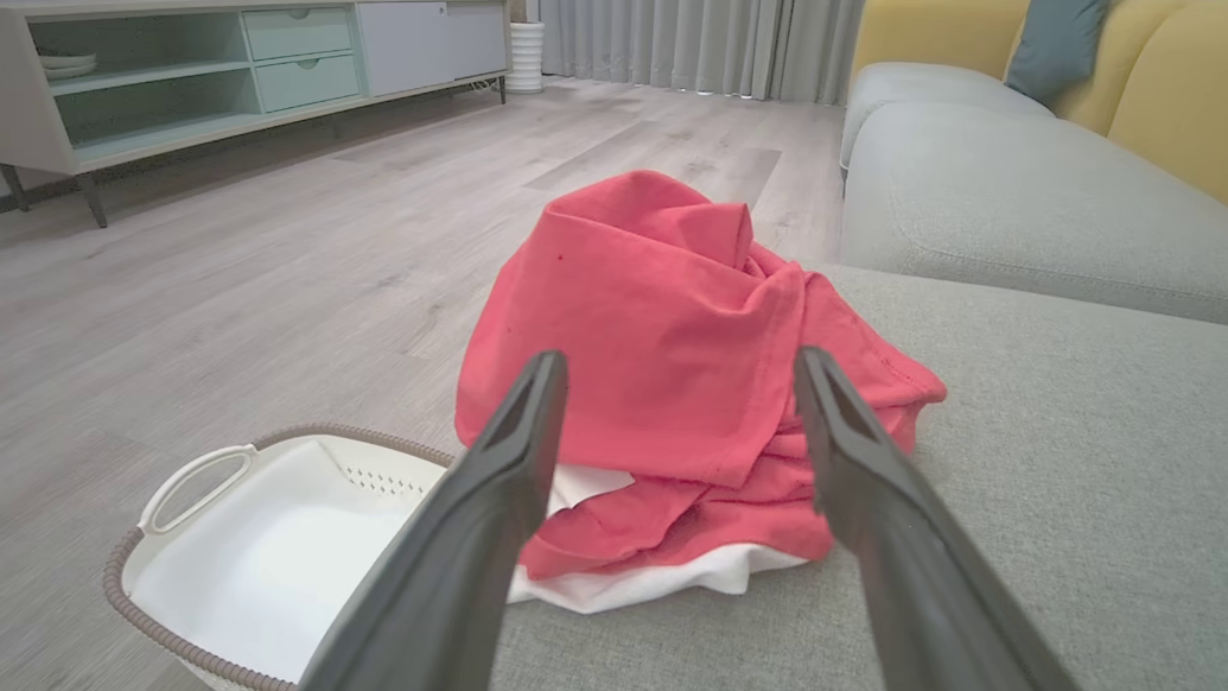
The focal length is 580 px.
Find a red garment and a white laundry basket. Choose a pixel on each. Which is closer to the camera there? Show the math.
Red garment: pixel (642, 286), depth ≈ 24.5 cm
White laundry basket: pixel (230, 579), depth ≈ 50.6 cm
Compare the depths: 24.5 < 50.6
Answer: red garment
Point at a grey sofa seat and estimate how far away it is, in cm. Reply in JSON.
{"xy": [1179, 464], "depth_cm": 29.4}
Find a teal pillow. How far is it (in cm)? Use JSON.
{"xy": [1069, 1], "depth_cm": 163.3}
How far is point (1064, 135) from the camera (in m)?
1.203
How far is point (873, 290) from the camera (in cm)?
47.6
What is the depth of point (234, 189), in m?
1.679
